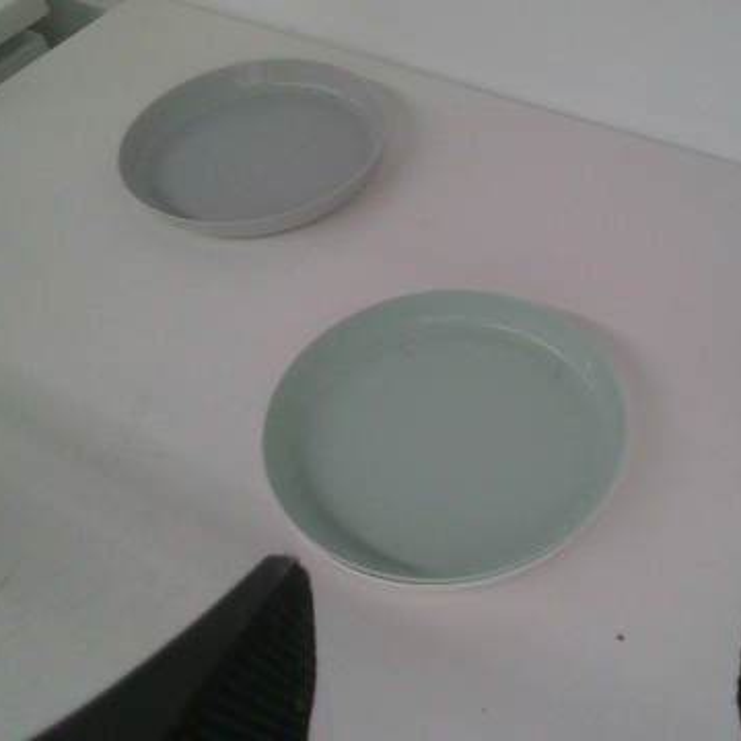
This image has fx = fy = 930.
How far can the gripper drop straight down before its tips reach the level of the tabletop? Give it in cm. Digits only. 30.5
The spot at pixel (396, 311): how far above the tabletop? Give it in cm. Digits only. 2.5
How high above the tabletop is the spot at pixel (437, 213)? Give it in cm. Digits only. 0.0
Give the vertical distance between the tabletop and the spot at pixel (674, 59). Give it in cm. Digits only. 6.0
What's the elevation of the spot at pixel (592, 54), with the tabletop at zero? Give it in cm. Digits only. 4.8
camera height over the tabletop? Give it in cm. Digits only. 41.7
